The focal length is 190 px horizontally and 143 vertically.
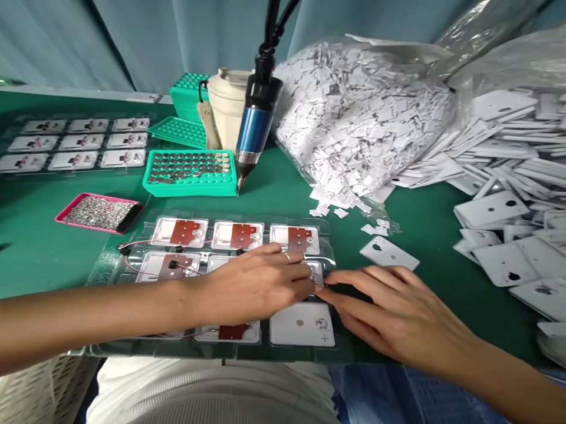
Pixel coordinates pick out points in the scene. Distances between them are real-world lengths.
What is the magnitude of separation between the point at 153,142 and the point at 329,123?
0.316 metres

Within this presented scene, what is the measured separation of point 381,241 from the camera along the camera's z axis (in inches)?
12.36

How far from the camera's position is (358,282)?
0.208m

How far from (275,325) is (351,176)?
302 millimetres

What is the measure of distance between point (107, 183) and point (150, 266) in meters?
0.208

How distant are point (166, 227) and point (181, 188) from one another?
3.07 inches

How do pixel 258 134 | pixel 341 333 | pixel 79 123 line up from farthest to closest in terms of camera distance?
pixel 79 123, pixel 341 333, pixel 258 134

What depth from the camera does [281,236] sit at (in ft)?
0.902

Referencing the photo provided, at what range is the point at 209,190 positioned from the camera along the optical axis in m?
0.264

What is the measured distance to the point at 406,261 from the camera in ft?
0.997

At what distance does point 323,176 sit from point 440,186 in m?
0.261

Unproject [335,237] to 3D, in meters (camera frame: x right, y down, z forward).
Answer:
(0.076, 0.052, 0.304)

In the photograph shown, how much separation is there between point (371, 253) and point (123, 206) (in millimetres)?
377

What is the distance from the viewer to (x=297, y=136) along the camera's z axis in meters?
0.317

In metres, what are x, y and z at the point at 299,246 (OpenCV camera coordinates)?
(0.022, 0.065, 0.272)

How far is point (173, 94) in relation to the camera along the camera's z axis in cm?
32.1

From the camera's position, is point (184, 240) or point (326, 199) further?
point (326, 199)

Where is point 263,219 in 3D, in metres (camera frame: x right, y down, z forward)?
(-0.032, 0.015, 0.283)

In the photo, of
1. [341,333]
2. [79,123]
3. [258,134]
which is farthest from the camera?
[79,123]

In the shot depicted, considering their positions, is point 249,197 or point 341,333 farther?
point 249,197

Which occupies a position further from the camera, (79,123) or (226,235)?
(79,123)

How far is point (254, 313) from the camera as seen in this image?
154 mm

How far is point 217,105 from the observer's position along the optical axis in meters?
0.248
